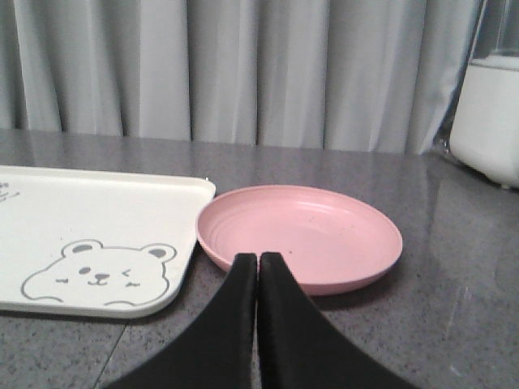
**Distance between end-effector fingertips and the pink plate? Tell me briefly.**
About 29.8 centimeters straight-line.

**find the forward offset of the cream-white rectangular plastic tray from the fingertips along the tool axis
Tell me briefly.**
I'd say 24.1 centimeters.

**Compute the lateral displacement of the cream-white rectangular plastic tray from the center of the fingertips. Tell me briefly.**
Around 15.0 centimeters to the left.

